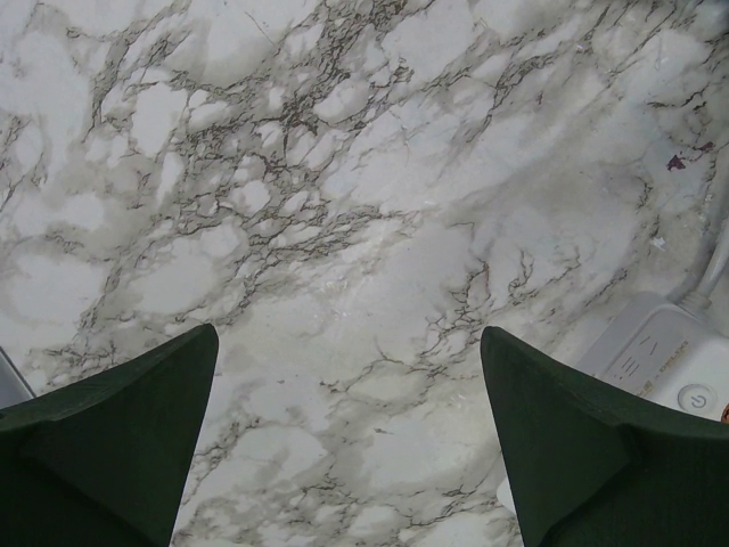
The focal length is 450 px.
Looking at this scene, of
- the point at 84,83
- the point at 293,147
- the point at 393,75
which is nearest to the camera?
the point at 393,75

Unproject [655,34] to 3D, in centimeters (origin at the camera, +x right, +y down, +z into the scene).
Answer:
(16.0, -13.6, 24.6)

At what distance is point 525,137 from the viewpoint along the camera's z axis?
0.890 feet

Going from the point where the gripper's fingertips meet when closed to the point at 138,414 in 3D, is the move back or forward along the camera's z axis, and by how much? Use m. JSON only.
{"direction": "back", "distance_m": 0.052}

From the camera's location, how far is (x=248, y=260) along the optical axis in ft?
1.085

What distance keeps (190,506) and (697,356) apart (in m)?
0.389

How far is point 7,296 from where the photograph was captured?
0.396 m

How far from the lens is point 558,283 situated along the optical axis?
280 millimetres

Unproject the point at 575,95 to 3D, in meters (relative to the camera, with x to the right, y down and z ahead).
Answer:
(0.122, -0.108, 0.261)

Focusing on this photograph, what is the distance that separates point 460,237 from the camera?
0.290 meters

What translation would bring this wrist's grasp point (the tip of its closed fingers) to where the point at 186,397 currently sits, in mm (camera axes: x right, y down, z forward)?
(-44, 14, -26)

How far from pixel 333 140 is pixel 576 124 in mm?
152

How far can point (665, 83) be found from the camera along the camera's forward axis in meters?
0.249

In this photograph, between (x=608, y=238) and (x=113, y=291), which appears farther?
(x=113, y=291)

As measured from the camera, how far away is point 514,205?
0.916ft

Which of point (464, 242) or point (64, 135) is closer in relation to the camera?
point (464, 242)

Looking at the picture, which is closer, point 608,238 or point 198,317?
point 608,238

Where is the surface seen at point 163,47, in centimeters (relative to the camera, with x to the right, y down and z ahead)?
(-14.9, -16.8, 32.1)

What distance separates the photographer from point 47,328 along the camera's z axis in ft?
1.283

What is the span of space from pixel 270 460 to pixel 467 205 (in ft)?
0.815

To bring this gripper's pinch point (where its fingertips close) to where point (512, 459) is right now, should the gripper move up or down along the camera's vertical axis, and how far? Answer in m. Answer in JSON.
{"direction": "down", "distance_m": 0.030}

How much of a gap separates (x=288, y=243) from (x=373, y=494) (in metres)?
0.199

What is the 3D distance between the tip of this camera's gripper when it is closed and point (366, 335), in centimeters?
17.0

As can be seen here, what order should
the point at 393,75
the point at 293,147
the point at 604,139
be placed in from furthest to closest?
the point at 293,147
the point at 393,75
the point at 604,139

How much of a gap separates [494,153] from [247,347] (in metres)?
0.225

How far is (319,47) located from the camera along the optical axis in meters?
0.293

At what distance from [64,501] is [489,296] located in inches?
10.05
